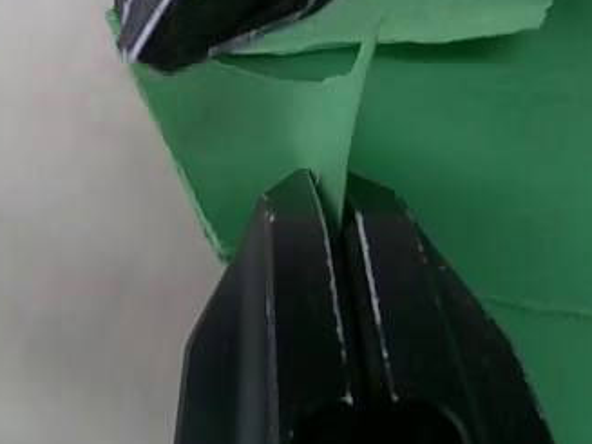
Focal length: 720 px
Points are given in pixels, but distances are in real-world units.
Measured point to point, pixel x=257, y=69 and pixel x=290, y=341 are 0.07 metres apart.
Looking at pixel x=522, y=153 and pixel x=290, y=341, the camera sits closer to pixel x=290, y=341.
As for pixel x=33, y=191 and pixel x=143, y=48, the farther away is pixel x=33, y=191.
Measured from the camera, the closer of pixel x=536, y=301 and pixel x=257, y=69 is pixel x=536, y=301.
